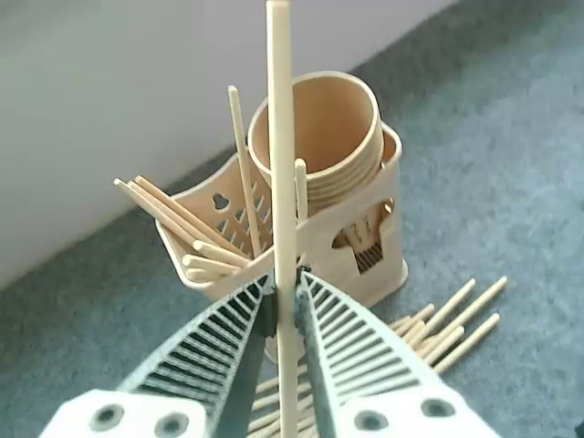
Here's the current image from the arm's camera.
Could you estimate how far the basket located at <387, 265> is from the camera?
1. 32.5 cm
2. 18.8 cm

1. 32.5 cm

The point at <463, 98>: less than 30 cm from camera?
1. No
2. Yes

1. No

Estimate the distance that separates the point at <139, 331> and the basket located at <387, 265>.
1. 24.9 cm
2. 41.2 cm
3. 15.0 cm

1. 24.9 cm

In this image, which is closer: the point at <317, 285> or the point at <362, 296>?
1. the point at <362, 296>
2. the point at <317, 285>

2. the point at <317, 285>

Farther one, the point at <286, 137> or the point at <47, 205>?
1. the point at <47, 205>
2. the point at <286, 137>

1. the point at <47, 205>

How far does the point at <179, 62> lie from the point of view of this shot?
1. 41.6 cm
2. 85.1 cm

1. 41.6 cm

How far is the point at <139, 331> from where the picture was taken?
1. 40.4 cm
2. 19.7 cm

1. 40.4 cm

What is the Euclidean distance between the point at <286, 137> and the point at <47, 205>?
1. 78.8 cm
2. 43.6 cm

2. 43.6 cm

